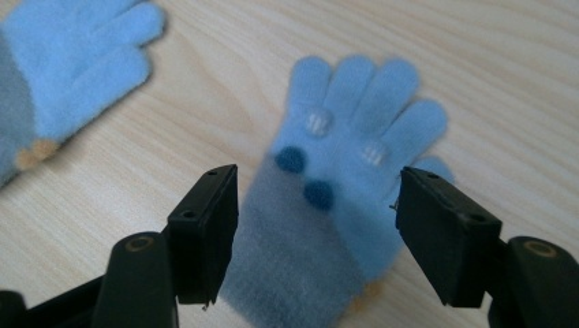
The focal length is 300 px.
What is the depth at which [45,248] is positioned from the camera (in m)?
0.145

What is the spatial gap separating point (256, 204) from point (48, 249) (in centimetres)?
10.8

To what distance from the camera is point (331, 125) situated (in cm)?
13.3

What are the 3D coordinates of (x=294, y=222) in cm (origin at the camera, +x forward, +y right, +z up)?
(12.4, 0.2, -2.4)

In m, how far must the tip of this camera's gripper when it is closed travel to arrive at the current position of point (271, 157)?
0.027

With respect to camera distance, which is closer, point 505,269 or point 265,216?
point 505,269

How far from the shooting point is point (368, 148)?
13.0 centimetres

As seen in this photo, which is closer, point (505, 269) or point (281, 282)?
point (505, 269)

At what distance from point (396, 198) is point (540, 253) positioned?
0.067 m

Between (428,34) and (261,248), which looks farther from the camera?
(428,34)

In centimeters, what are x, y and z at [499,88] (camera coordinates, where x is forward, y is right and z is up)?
(13.9, 9.9, 3.6)

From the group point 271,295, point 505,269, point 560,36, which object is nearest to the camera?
point 505,269

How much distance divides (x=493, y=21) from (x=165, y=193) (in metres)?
0.181

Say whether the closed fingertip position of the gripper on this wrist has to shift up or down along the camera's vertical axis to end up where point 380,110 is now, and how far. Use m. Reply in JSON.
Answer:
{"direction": "up", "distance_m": 0.031}

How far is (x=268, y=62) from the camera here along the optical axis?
0.495 ft

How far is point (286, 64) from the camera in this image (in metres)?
0.150

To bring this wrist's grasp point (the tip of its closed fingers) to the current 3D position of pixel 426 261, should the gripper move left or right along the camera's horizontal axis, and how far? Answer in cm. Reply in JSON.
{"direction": "right", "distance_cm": 2.9}

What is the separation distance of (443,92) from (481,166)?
3.8 centimetres

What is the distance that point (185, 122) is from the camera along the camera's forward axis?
14.9cm

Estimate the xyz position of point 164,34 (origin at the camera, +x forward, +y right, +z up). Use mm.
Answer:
(158, -67, 69)

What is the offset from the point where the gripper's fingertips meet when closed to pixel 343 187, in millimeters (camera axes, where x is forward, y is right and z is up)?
(13, 14, -4)

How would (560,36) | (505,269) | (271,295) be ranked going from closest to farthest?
(505,269) → (271,295) → (560,36)

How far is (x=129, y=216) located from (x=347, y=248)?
105 mm

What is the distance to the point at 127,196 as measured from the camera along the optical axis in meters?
0.146

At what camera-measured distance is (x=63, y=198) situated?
0.148 meters

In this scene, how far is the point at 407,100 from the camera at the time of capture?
136 mm

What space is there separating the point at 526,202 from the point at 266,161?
4.58 inches
